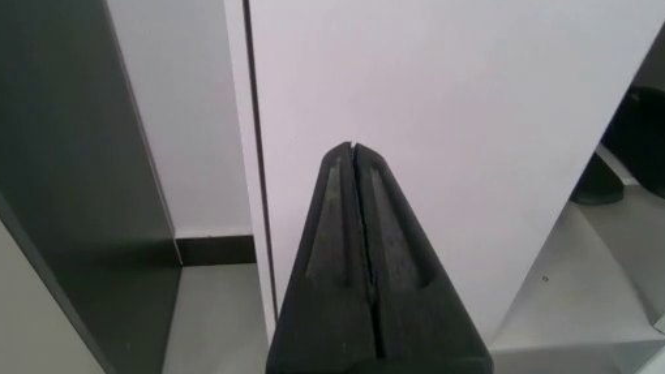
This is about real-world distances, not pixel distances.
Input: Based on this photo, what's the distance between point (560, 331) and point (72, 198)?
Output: about 588 millimetres
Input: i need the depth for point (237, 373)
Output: about 653 millimetres
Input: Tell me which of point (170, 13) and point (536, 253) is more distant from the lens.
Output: point (170, 13)
